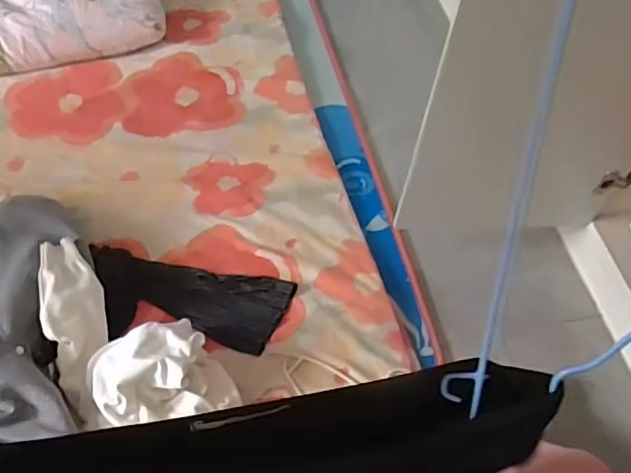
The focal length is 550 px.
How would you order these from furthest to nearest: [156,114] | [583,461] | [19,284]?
[156,114]
[19,284]
[583,461]

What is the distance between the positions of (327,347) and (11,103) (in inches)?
44.10

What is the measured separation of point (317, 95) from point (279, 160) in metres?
0.289

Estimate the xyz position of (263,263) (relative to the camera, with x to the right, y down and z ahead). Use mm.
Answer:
(-115, 61, 1176)

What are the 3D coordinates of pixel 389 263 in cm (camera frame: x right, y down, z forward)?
(16.1, 6.7, 124.2)

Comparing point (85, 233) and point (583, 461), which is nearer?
point (583, 461)

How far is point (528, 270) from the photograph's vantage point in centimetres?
131.3

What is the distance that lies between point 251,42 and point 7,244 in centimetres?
93.8

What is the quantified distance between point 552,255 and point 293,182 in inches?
24.00

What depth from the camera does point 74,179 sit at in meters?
1.347

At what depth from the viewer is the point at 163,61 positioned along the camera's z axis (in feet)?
5.220

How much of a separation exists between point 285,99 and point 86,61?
58.6 centimetres

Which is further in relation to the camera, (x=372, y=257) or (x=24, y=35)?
(x=24, y=35)

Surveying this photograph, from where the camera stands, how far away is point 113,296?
3.627 ft

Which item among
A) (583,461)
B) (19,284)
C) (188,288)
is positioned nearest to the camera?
(583,461)

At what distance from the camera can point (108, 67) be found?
1.566 m

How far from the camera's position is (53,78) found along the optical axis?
5.045 ft

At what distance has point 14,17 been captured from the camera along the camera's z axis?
1.544m

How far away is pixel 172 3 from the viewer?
1.815 meters

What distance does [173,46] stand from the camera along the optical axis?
5.306 feet

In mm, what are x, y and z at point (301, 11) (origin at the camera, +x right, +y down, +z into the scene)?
(-53, -670, 1794)

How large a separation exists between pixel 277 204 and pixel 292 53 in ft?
1.872
